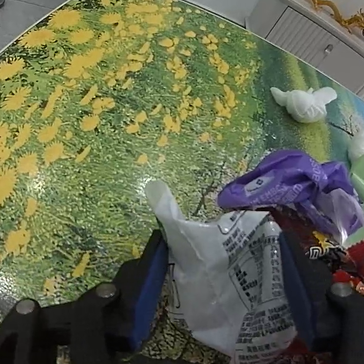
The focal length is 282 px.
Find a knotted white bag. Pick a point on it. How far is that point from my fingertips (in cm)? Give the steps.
Where the fingertips would meet: at (223, 236), depth ≈ 13.1 cm
Knotted white bag: at (301, 101), depth ≈ 25.9 cm
Ahead = object depth - fingertip depth = 25.9 - 13.1 = 12.8 cm
Right of the fingertips ≈ 7.4 cm
Down from the fingertips ≈ -9.4 cm
Straight-line distance = √(ahead² + right² + down²) = √(12.8² + 7.4² + (-9.4)²) = 17.5 cm
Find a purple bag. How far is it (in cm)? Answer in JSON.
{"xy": [287, 183], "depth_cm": 16.2}
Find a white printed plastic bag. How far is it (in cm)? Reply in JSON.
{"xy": [228, 280], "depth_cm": 11.2}
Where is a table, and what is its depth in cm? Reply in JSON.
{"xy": [44, 110], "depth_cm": 15.4}
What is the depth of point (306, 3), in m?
1.091
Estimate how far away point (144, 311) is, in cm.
7.7
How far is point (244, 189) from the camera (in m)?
0.171
